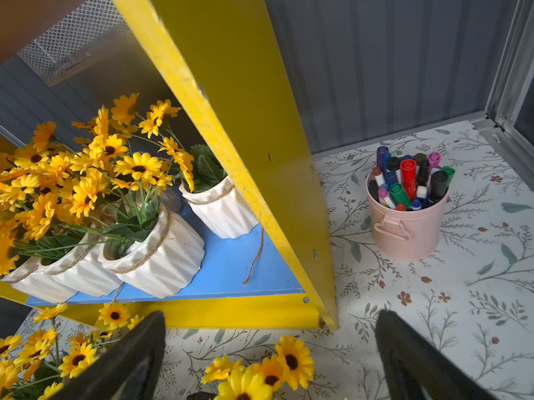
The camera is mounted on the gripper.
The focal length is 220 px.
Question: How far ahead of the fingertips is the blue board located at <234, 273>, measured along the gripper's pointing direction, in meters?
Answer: 0.137 m

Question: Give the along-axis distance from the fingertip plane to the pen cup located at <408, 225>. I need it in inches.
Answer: 6.9 in

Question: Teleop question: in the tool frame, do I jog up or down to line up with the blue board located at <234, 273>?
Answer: down

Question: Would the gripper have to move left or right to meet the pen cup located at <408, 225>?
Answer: right

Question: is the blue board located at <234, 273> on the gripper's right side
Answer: no

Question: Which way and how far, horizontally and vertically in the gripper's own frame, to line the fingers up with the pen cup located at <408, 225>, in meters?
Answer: 0.164 m to the right; 0.068 m down

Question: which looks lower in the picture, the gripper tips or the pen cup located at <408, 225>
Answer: the gripper tips

